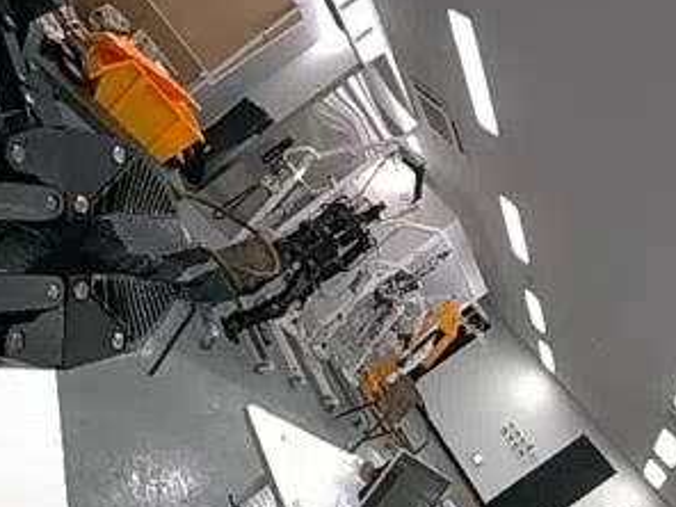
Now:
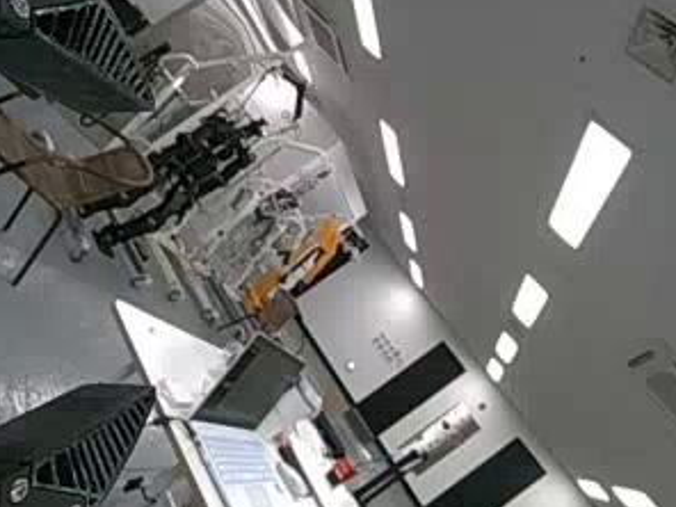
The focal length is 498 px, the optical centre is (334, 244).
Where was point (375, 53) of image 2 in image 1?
[492, 130]
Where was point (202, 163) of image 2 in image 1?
[323, 248]
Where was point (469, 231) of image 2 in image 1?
[610, 311]
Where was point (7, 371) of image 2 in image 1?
[142, 465]
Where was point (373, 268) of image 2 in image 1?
[498, 350]
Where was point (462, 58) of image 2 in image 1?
[591, 127]
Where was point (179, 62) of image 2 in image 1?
[301, 154]
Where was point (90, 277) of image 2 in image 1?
[217, 365]
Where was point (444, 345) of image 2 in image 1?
[586, 440]
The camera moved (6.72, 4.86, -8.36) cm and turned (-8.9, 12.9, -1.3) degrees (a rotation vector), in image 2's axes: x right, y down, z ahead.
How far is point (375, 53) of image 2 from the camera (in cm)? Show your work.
Same point in image 1: (492, 130)
Lens distortion: small
Corrected for the turn = (492, 130) rotated by (8.9, -12.9, 1.3) degrees = (383, 54)
Parallax in x = 383 - 375 = 8 px, too small to triangulate
Depth ~ 477.2 cm
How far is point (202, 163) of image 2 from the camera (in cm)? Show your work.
Same point in image 1: (323, 248)
Lens distortion: small
Corrected for the turn = (323, 248) rotated by (8.9, -12.9, 1.3) degrees = (208, 167)
Parallax in x = 208 - 202 = 6 px, too small to triangulate
Depth ~ 320.5 cm
